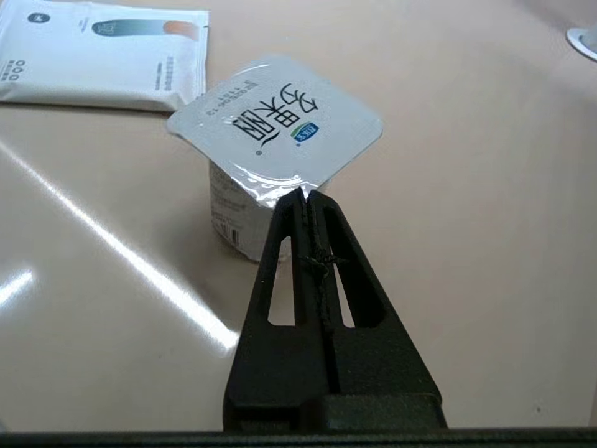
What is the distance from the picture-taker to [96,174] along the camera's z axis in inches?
7.30

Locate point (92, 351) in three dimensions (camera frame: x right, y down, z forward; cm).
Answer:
(-7.4, 4.6, 14.1)

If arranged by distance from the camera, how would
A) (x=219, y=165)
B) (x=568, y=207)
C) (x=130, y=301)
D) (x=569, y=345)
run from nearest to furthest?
1. (x=219, y=165)
2. (x=130, y=301)
3. (x=569, y=345)
4. (x=568, y=207)

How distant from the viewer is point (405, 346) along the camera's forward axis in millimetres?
79

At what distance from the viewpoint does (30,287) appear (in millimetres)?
149

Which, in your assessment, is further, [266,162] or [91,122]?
[91,122]

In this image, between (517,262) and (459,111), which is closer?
(517,262)

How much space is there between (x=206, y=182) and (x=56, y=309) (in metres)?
0.086

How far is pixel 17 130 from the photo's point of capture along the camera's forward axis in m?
0.190

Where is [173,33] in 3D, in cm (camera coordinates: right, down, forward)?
(-7.8, -11.8, 24.9)

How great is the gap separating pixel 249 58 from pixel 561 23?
314 mm

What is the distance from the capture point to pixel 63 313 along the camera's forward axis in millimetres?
147

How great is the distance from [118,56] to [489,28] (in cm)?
30.5

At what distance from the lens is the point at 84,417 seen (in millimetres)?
130

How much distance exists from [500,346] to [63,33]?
28.2 centimetres

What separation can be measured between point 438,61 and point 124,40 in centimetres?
21.8

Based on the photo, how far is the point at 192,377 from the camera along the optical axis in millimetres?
144

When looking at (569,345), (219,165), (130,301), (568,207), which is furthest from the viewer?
(568,207)

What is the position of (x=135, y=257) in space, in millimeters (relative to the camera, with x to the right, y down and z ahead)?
(-68, 14, 166)

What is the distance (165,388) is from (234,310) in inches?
1.53

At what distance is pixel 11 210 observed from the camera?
16.6 centimetres

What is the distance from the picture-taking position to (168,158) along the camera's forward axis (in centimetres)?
20.0

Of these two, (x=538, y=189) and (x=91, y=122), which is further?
(x=538, y=189)
